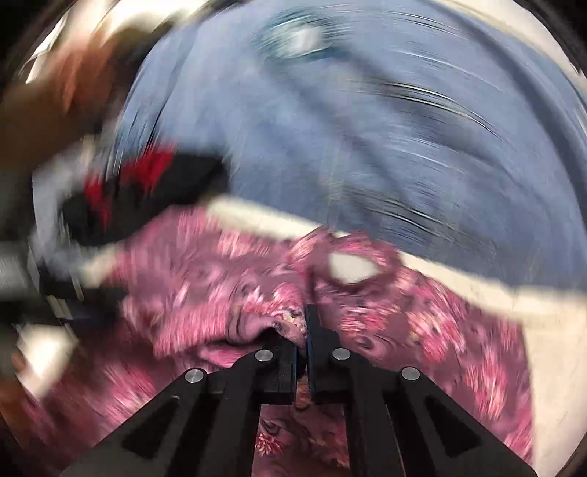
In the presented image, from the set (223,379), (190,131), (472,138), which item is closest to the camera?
(223,379)

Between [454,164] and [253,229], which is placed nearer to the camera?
[454,164]

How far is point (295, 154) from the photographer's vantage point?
27.4 centimetres

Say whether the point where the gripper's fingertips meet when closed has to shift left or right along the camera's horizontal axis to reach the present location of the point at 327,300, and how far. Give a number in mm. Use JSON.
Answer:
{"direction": "right", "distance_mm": 26}

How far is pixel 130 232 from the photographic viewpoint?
0.27 meters

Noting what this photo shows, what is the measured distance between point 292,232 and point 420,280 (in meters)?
0.17

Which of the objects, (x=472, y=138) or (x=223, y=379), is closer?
(x=223, y=379)

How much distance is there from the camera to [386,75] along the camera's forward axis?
199 millimetres

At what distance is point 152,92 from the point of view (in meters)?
0.32

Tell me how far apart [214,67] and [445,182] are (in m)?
0.39

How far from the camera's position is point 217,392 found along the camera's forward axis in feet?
0.19

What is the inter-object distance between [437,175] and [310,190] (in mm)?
164

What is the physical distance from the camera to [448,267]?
248mm

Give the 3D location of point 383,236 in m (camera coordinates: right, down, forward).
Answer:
(0.111, -0.017, 0.273)

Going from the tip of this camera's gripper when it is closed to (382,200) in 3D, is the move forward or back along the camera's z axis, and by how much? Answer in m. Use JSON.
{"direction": "forward", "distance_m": 0.128}

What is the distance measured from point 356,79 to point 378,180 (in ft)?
0.45

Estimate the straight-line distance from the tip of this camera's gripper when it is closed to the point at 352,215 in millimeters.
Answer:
183

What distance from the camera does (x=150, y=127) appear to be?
333 mm

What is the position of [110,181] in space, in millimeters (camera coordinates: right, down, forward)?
(-332, -122, 285)

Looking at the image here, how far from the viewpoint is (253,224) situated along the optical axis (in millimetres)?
305

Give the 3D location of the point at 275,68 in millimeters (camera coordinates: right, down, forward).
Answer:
(-30, -256, 242)

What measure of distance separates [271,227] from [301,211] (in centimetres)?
4.6

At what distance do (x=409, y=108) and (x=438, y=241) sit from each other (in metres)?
0.17

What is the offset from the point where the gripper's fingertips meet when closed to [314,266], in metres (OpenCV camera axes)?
(0.017, -0.019, 0.097)

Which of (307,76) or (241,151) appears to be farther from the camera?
(241,151)

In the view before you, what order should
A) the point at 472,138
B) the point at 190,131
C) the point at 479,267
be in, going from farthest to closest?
the point at 190,131 > the point at 479,267 > the point at 472,138

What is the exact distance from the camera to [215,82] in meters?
0.27
